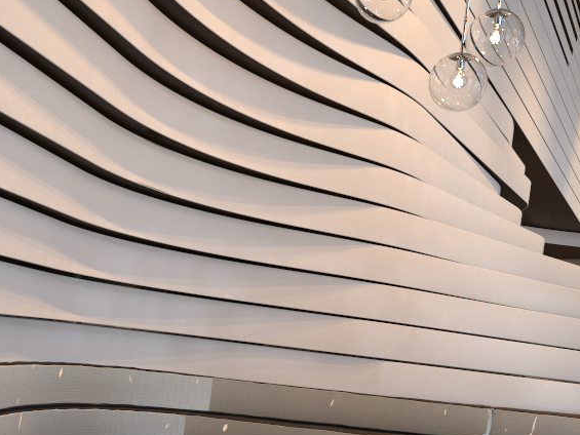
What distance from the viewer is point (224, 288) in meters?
4.02

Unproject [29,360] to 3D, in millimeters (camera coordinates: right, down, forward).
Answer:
(-995, 539, 3355)

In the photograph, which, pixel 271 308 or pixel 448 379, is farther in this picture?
pixel 448 379

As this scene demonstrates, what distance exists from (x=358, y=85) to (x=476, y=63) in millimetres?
1442

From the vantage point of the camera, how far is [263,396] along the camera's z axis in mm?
4140

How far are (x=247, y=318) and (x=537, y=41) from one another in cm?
419

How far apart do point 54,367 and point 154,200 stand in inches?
30.6

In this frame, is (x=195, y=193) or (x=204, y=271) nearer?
(x=195, y=193)

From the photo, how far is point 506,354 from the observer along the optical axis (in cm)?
480

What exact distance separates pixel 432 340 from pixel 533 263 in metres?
1.16

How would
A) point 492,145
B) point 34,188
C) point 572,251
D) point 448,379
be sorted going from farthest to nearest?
point 572,251, point 492,145, point 448,379, point 34,188

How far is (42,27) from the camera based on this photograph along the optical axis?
8.18ft

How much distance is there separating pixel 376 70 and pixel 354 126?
0.27 meters

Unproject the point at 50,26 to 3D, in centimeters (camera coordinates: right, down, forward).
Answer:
(-66, -52, 254)

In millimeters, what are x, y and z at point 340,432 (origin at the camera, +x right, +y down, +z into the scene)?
(238, 990, 4139)

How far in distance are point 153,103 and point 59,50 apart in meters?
0.71

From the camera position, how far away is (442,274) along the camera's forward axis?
4.64 metres

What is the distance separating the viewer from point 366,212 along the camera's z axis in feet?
14.2

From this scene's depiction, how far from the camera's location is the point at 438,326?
457cm

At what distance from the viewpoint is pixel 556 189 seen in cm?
921

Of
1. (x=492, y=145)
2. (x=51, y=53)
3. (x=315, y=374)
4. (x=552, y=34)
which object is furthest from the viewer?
(x=552, y=34)

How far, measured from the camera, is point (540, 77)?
7.64 m

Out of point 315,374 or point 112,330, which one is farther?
point 315,374
